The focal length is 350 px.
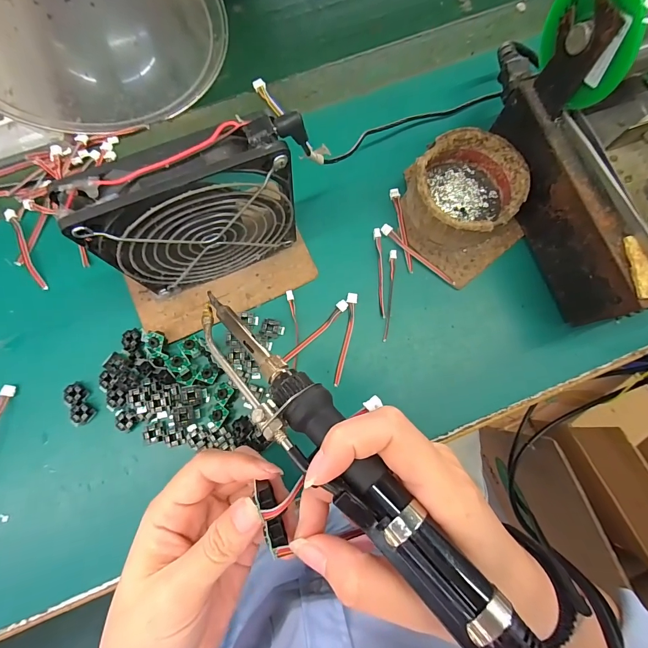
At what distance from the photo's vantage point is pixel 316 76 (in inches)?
13.09

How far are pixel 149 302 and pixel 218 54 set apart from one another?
0.663 feet

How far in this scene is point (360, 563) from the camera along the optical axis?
134 mm

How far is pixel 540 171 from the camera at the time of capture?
259mm

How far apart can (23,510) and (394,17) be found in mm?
543

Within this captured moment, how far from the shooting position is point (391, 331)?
286 millimetres

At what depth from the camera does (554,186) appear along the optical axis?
25.1 cm

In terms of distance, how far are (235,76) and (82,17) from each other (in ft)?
0.393

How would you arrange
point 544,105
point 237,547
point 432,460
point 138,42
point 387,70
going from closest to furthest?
1. point 432,460
2. point 237,547
3. point 544,105
4. point 138,42
5. point 387,70

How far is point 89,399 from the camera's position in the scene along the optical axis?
27.0 centimetres

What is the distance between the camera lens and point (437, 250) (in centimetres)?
29.7

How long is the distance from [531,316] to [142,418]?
12.60 inches

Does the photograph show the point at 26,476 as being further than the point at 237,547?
Yes

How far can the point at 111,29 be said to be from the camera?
0.918 feet

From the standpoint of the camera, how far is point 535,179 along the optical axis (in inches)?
10.46

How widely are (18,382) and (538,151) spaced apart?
0.432m

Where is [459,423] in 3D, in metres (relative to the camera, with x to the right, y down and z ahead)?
(0.105, 0.078, 0.273)

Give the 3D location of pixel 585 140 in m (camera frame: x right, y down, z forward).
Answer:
(0.177, -0.124, 0.237)

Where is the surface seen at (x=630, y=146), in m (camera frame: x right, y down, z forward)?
(0.210, -0.121, 0.239)

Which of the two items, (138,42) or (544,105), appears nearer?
(544,105)

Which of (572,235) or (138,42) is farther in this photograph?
(138,42)

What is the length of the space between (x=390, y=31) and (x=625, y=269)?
1.020 ft

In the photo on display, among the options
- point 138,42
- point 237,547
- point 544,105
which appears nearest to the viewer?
point 237,547
